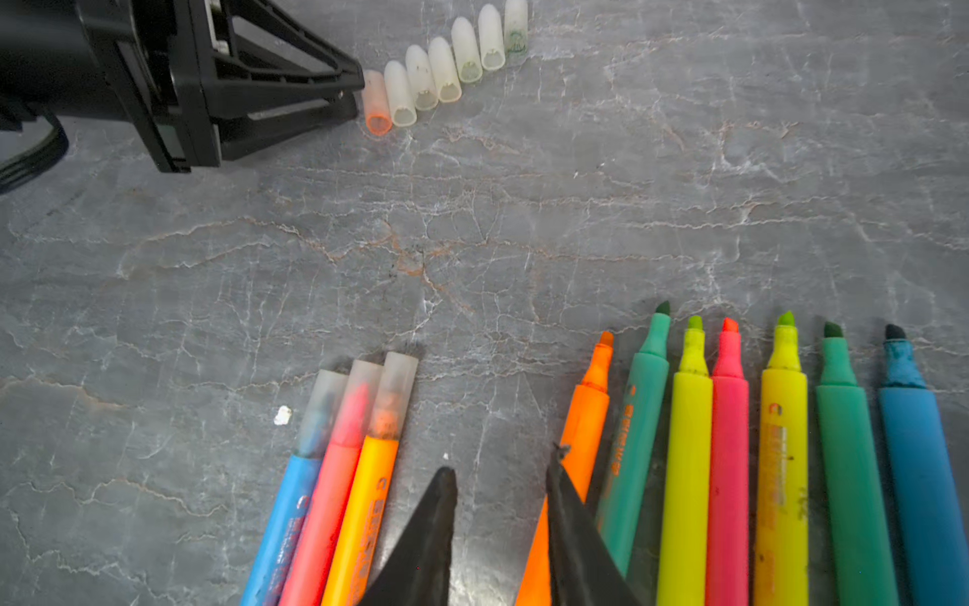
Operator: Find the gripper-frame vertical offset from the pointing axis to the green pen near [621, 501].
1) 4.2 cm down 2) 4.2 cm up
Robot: 1)
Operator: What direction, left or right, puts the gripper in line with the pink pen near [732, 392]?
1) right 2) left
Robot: 1)
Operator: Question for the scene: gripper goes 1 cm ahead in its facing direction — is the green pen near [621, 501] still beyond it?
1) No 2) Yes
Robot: 2)
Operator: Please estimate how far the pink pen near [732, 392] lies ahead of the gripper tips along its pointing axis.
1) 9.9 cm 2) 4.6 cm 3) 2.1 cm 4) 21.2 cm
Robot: 2)
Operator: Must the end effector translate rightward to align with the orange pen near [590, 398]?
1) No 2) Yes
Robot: 2)
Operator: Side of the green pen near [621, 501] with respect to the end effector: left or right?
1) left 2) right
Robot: 2)
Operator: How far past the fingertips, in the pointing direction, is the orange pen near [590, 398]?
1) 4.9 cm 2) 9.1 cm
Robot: 1)
